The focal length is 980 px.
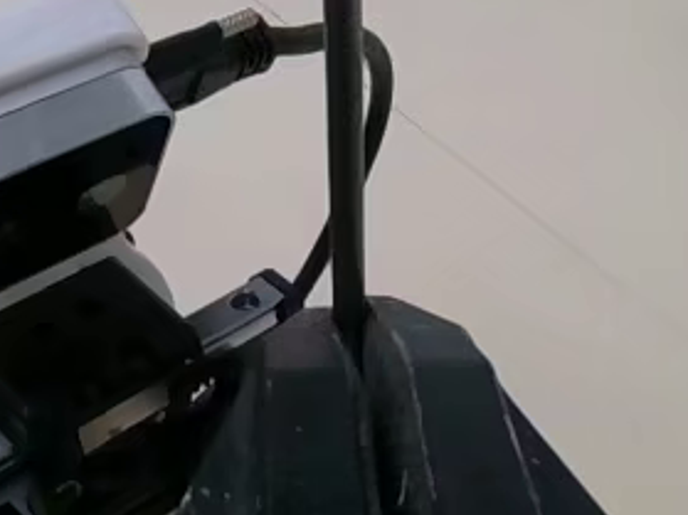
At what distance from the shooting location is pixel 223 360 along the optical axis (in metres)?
0.18

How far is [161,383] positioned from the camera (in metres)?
0.17

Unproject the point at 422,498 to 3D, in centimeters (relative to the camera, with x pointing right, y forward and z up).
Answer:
(0.5, 6.8, -1.7)

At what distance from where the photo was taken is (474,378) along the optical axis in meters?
0.08

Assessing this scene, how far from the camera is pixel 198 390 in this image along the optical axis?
182 millimetres

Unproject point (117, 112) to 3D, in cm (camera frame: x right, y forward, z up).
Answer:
(-3.5, 14.6, 2.2)

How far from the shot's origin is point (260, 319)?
0.19 m

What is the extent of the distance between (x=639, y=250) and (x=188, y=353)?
12.51 inches

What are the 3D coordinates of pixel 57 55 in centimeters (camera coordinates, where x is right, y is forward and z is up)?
(-4.3, 14.4, 3.1)

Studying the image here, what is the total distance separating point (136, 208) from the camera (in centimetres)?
17.7

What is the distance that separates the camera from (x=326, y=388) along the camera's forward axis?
2.98 inches

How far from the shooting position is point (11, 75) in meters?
0.14

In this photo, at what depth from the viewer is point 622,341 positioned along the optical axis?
0.40m

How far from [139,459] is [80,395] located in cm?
2.1
